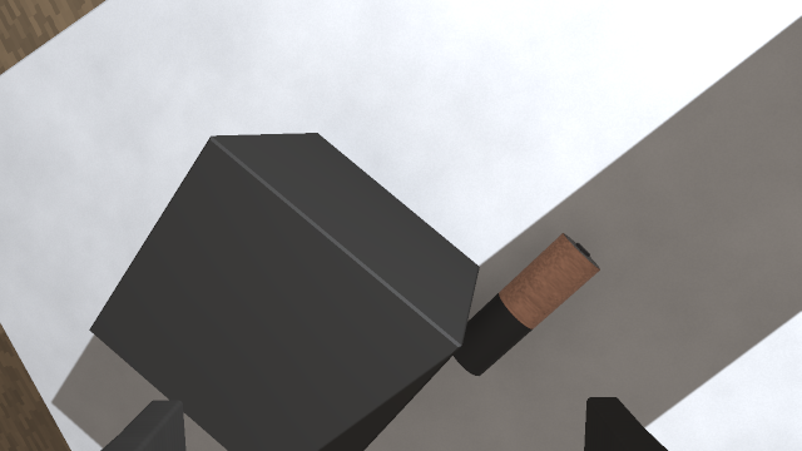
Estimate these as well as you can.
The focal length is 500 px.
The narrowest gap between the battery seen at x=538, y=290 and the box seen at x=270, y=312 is 10 millimeters.
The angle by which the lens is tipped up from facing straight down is 16°.
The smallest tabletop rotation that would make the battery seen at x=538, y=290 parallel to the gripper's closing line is 48°.
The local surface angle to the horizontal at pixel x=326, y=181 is 90°.
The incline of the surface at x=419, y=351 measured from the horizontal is 0°.
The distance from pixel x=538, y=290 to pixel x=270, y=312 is 108 millimeters.
